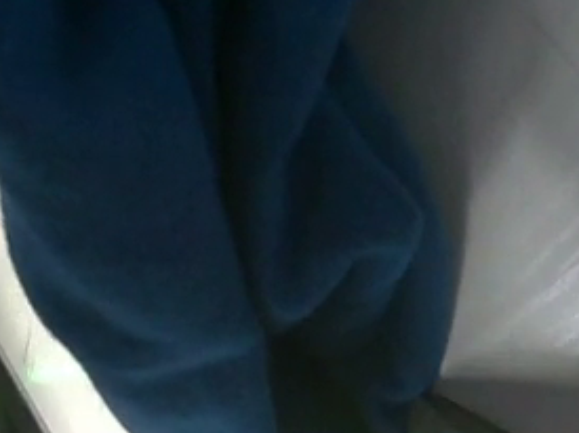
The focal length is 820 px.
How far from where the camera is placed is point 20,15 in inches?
2.48

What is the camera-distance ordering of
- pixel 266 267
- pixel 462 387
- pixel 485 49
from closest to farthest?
pixel 266 267 → pixel 485 49 → pixel 462 387

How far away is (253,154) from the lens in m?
0.09

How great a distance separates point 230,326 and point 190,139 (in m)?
0.03

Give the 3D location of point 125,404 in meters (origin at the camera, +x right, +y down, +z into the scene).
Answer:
(-0.022, 0.024, 0.104)

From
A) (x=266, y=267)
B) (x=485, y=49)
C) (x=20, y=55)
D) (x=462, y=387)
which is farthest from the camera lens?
(x=462, y=387)

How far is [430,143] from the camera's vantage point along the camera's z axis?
0.438 ft

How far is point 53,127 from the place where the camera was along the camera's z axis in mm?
70

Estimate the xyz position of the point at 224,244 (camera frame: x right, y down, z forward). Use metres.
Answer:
(-0.007, 0.003, 0.089)

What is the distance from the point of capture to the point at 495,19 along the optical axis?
0.388 ft

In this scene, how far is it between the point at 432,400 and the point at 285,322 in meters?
0.04

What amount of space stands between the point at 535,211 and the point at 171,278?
60 millimetres

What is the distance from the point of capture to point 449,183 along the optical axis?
133mm

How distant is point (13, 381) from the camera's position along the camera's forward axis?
407 mm

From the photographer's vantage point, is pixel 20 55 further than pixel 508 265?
No

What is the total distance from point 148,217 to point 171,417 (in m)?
0.04

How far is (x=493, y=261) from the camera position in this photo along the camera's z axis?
0.432ft

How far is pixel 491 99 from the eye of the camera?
0.403 feet

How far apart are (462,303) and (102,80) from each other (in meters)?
0.09

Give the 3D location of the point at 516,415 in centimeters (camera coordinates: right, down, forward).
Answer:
(3.7, 3.3, 13.9)

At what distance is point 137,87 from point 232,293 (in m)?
0.03

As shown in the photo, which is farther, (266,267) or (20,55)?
(266,267)

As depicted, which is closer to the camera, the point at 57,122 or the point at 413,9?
the point at 57,122
